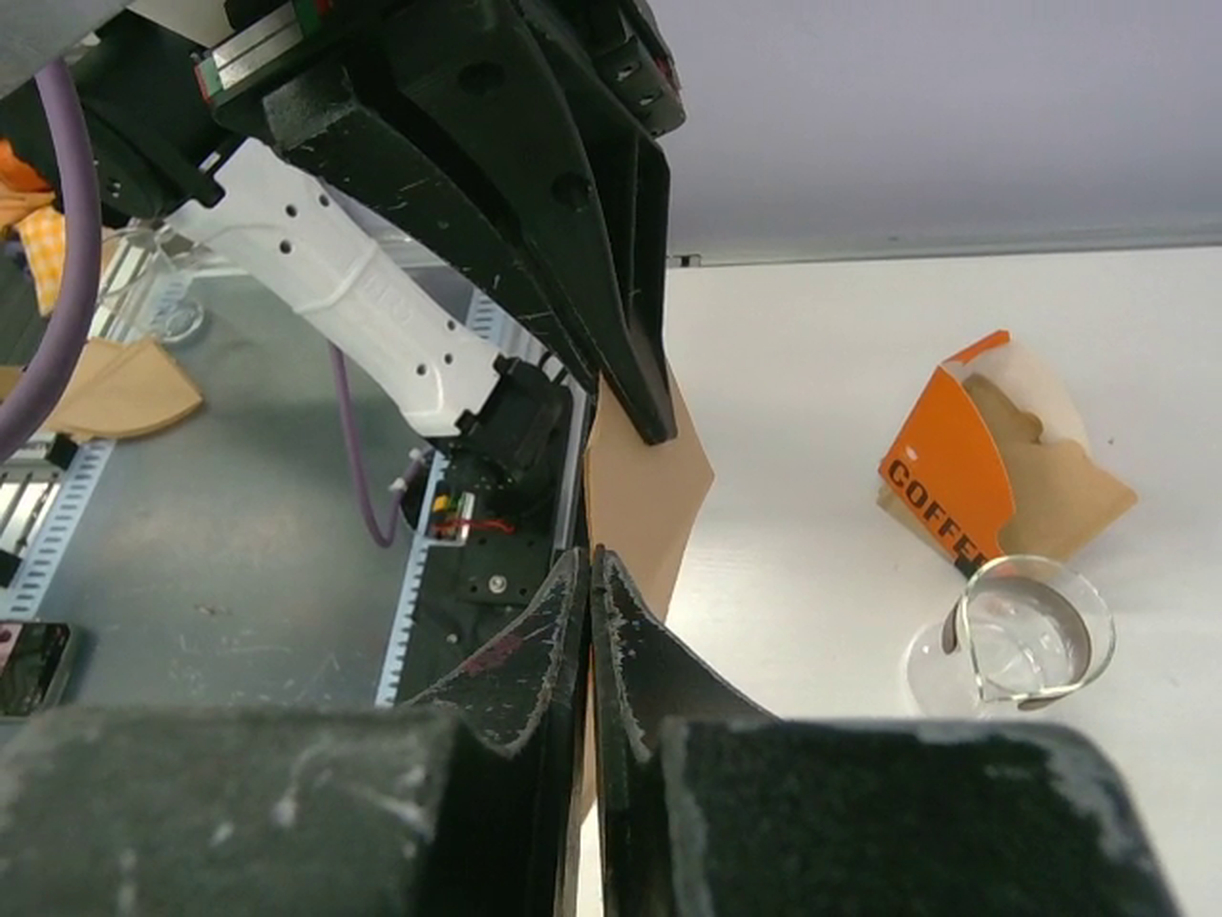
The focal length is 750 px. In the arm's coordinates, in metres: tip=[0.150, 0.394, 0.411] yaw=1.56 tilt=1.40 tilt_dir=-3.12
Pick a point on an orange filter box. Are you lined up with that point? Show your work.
Orange filter box: pixel (990, 472)
Where the gripper would land if lowered vertically: (686, 794)
Offset right in the image ≈ 0.199 m
Offset up in the image ≈ 0.166 m
Image right, in the arm's axes = (cos(yaw), sin(yaw)) = (cos(1.56), sin(1.56)) = (0.011, 1.000)
Image up, in the arm's axes = (-sin(yaw), cos(yaw)) = (-1.000, 0.011)
Move = offset right × image right + offset up × image up = 0.199 × (0.011, 1.000) + 0.166 × (-1.000, 0.011) = (-0.164, 0.201) m
Goal = tip + move = (0.150, 0.394) + (-0.164, 0.201) = (-0.014, 0.595) m
Distance to move = √((-0.164)² + 0.201²) = 0.259 m
Lined up (within 0.02 m)? 0.259 ≥ 0.02, so no
